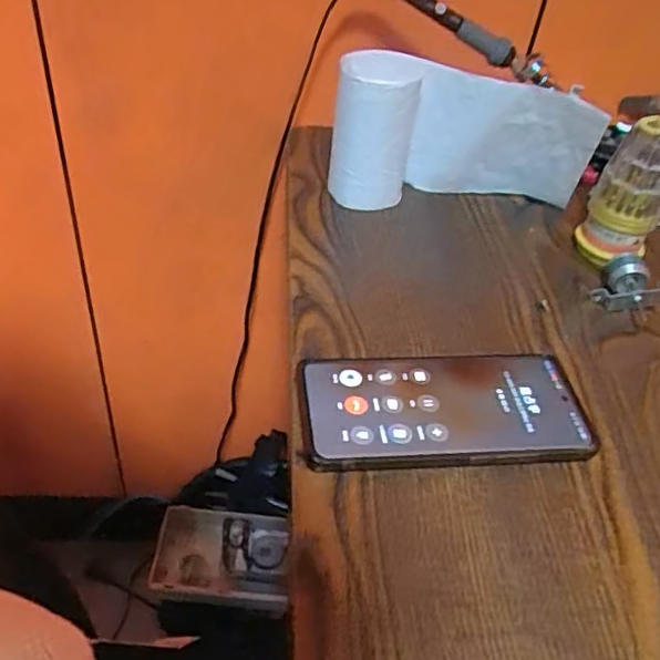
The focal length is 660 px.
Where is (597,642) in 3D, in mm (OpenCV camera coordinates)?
(117, 136, 286)

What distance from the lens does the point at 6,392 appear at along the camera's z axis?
895 millimetres

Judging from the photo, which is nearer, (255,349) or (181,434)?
(255,349)

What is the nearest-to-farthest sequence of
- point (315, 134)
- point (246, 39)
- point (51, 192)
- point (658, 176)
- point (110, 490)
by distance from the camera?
point (658, 176) < point (246, 39) < point (315, 134) < point (51, 192) < point (110, 490)

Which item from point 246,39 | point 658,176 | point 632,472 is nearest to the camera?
point 632,472

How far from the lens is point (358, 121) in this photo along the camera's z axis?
0.479 m

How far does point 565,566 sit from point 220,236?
23.42 inches

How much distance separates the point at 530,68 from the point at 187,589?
0.636m

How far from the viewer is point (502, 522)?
324 millimetres

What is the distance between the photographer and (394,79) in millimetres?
432

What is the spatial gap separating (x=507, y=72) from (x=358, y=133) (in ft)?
0.373

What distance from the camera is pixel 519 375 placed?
0.381 m

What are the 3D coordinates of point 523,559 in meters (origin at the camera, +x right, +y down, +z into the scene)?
(0.091, 0.109, 0.310)

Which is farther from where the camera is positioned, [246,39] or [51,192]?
[51,192]

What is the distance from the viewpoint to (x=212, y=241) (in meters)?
0.812

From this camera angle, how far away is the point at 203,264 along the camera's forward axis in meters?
0.845

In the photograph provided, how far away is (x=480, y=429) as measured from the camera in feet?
1.154

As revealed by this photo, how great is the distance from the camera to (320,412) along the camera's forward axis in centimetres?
35.5

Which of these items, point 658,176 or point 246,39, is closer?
point 658,176

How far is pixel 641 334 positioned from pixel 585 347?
3.7cm

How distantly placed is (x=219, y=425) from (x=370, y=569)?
2.467 ft

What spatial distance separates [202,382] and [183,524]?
245mm

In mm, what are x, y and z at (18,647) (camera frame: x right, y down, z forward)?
(-109, 111, 230)
